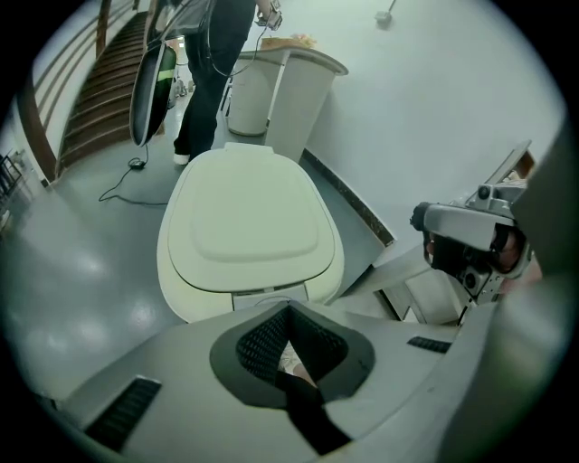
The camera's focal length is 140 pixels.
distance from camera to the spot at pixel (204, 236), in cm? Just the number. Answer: 12.3
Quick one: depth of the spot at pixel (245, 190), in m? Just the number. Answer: 0.173
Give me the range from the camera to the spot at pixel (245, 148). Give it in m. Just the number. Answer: 0.241
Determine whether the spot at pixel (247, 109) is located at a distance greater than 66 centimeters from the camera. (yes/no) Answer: Yes.
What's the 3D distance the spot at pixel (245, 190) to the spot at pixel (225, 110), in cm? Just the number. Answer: 238.6
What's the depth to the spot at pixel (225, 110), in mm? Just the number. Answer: 1521
